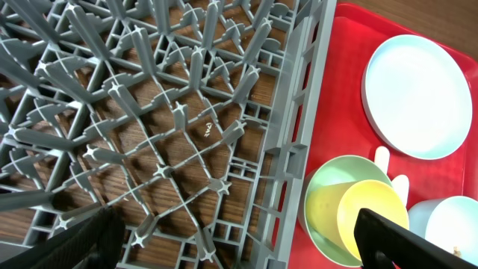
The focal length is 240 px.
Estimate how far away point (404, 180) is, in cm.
32.5
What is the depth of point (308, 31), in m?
0.273
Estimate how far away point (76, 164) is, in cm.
24.7
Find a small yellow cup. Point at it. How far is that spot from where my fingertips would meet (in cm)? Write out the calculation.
Where the fingertips would meet: at (237, 220), depth ~ 9.5 cm
Small yellow cup: at (336, 202), depth ~ 22.4 cm
Forward = object depth - fingertip depth = 22.4 - 9.5 = 12.9 cm
Right of the fingertips ~ 9.1 cm
Down from the fingertips ~ 2.9 cm
Distance = sqrt(forward**2 + right**2 + down**2) = sqrt(12.9**2 + 9.1**2 + 2.9**2) = 16.1 cm
